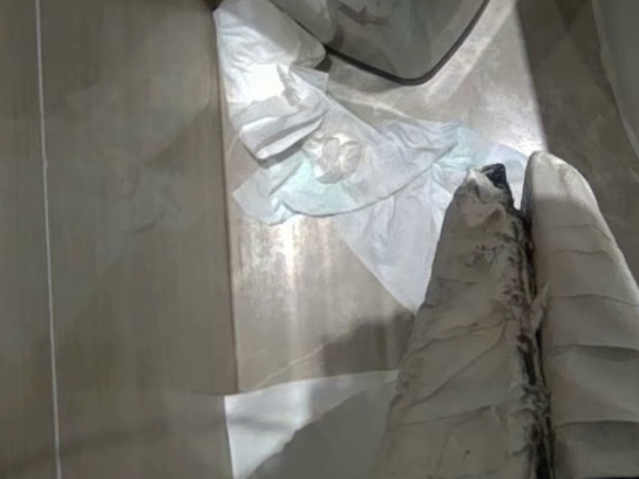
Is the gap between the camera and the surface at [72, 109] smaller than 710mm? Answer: Yep
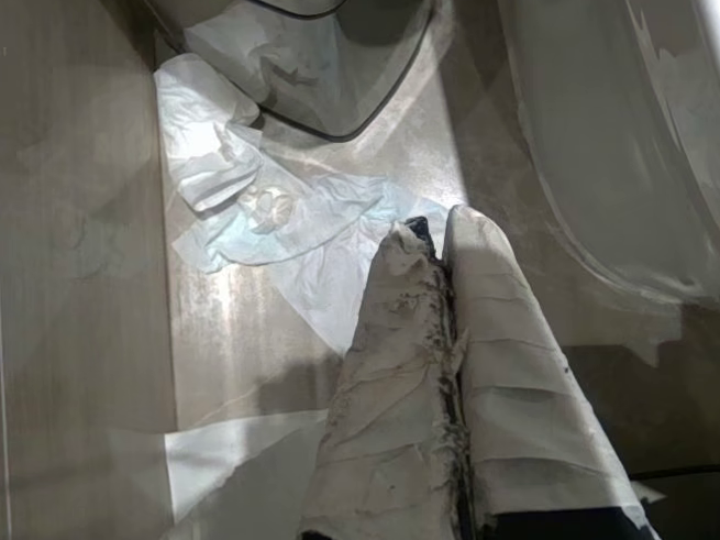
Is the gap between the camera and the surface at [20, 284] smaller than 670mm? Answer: Yep
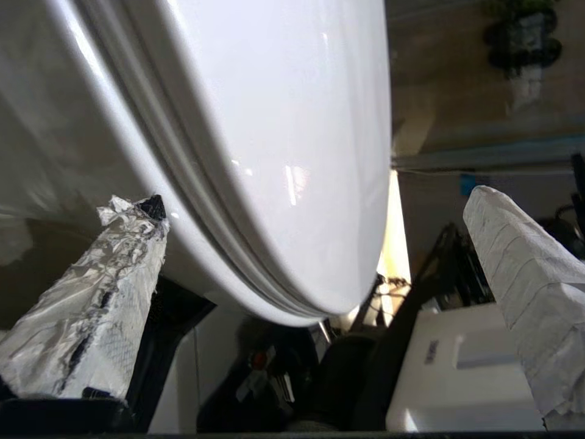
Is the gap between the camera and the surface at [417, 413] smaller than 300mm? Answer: Nope
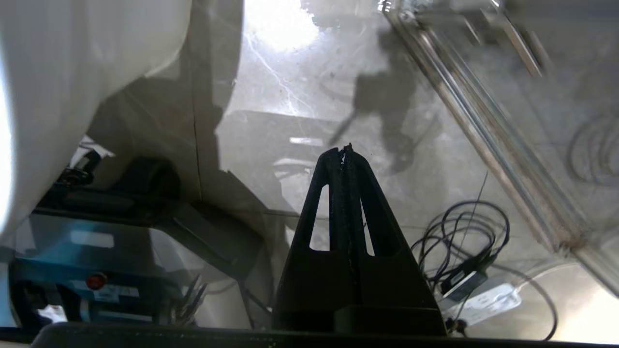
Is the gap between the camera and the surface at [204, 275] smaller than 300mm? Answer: Nope
